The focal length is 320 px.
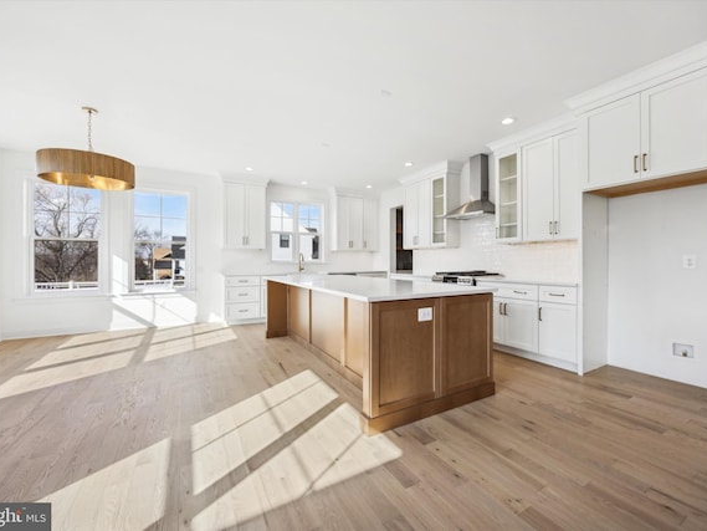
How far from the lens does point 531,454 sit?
1.83 meters

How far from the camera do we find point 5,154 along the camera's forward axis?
15.2 ft

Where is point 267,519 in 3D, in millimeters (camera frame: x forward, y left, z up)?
(1406, 374, -1115)

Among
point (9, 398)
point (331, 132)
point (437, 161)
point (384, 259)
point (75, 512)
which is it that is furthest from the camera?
point (384, 259)

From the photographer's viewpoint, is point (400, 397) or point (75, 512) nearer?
point (75, 512)

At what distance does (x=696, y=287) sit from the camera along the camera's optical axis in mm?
2770

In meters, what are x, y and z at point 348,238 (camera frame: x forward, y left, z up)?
(6.97, 0.10, 0.60)

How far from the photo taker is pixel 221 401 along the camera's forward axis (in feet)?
8.67

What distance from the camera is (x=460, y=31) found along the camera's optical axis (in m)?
2.16

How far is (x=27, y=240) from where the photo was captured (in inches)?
188

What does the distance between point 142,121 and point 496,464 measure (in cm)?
455

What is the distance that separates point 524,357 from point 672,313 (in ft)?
4.65

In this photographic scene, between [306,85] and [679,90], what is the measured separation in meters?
3.00

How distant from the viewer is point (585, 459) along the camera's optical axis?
1.78 meters

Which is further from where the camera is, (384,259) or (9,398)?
(384,259)

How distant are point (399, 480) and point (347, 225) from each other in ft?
18.7

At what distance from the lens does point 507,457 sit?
1.81 m

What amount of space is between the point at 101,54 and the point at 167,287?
4.02m

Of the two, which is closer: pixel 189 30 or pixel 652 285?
pixel 189 30

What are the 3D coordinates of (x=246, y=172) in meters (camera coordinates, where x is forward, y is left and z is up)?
(5.66, 1.88, 1.65)

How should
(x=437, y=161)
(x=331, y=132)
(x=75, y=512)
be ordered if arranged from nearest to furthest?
(x=75, y=512) → (x=331, y=132) → (x=437, y=161)

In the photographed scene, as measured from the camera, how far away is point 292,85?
9.33 ft

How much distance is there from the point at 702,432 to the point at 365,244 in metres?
5.77
